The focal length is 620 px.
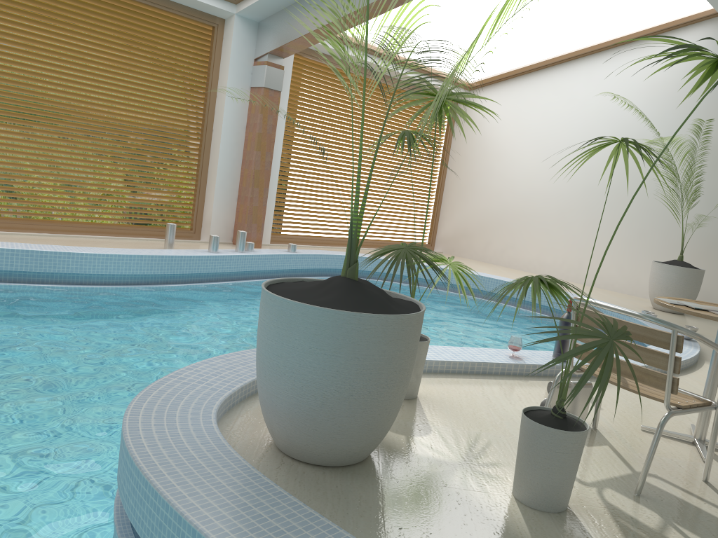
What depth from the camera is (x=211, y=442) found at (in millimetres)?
2282

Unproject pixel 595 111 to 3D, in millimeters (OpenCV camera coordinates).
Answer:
(3900, -2594, 10246)

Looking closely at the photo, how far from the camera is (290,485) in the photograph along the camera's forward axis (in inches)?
87.1

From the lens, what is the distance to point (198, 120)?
28.4 feet

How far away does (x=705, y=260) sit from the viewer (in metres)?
9.08

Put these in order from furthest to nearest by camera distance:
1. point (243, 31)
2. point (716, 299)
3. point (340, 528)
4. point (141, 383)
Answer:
1. point (716, 299)
2. point (243, 31)
3. point (141, 383)
4. point (340, 528)

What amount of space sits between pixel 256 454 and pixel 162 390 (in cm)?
58

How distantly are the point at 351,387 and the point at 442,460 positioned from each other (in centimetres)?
66

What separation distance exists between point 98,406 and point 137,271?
3215 millimetres

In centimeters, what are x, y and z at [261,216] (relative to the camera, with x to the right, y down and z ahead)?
(-137, -74, 874)

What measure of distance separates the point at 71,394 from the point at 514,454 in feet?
7.66

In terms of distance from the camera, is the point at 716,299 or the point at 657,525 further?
the point at 716,299

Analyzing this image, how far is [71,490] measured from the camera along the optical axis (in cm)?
245

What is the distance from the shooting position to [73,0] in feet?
23.6

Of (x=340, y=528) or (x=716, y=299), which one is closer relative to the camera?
(x=340, y=528)

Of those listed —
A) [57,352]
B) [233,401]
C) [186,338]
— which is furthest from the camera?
[186,338]

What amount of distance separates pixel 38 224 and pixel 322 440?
6175mm

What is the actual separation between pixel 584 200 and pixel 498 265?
6.38 ft

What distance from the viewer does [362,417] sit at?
7.50 feet

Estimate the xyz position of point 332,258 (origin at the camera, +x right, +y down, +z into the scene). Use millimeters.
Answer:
(-379, -153, 8740)

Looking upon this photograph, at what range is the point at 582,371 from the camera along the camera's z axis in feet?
9.99

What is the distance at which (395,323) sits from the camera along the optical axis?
7.38 feet

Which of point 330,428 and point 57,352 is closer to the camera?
point 330,428
